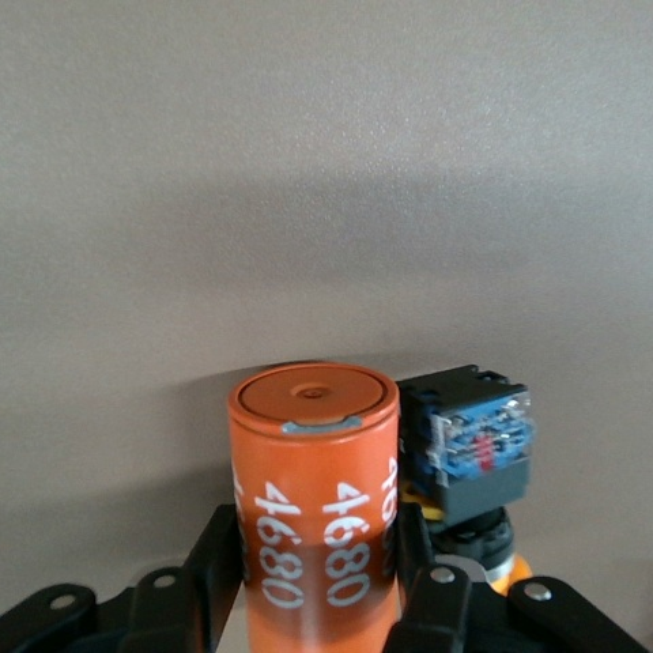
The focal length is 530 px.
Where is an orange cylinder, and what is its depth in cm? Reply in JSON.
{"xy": [313, 425], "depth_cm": 12.5}
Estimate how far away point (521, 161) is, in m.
0.171
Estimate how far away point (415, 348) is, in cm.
17.5
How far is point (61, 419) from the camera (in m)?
0.143
